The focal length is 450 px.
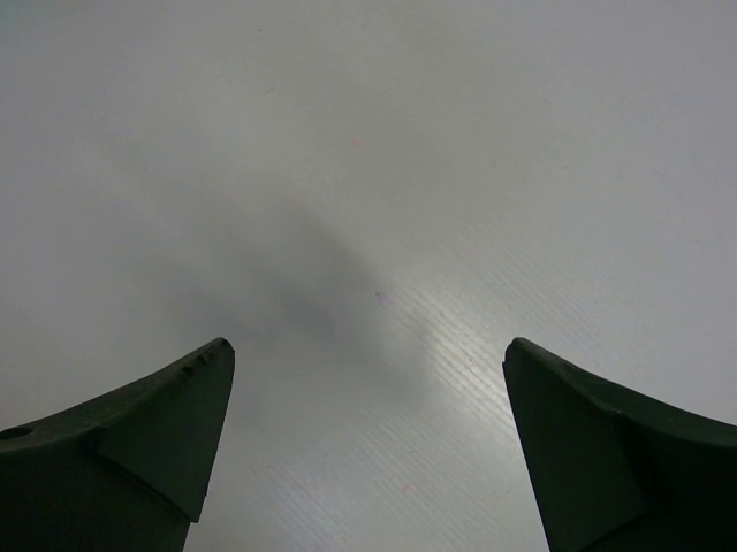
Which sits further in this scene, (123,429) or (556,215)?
(556,215)

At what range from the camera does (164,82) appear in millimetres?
321

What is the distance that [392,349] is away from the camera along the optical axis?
30.7 cm

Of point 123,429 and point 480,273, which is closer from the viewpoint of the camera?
point 123,429

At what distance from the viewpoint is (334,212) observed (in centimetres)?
31.4

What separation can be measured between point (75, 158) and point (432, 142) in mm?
253

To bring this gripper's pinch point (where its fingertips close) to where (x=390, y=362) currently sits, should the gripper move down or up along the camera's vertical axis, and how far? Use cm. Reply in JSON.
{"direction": "down", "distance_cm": 3.3}

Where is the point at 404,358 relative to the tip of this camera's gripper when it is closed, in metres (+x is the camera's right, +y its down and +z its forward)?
(0.025, 0.030, 0.158)

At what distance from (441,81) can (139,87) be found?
0.215 meters

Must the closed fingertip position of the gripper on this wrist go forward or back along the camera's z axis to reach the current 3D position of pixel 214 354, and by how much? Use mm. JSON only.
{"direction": "back", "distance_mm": 18}

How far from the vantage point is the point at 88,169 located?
31.8cm

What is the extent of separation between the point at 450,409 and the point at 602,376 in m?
0.106

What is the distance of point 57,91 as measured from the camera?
321 millimetres

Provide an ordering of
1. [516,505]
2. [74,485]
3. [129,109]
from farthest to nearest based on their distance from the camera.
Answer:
[129,109]
[516,505]
[74,485]

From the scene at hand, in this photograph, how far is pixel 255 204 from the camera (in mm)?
315

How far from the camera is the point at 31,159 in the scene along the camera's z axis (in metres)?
0.318

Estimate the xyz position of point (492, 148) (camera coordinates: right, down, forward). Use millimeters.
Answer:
(85, -91, 316)

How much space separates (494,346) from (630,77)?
0.215m

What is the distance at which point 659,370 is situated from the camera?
1.000 ft

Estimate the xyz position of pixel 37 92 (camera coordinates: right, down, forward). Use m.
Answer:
(-0.239, -0.134, 0.322)

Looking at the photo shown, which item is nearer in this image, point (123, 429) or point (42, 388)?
point (123, 429)

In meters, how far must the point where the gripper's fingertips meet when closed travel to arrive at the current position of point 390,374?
0.164

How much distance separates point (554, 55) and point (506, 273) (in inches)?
6.32

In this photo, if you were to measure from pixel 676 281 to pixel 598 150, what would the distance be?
10.6cm

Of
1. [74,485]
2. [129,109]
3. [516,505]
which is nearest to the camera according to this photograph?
[74,485]

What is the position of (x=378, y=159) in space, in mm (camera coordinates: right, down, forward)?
(5, -84, 316)

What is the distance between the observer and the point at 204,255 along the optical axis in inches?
12.31
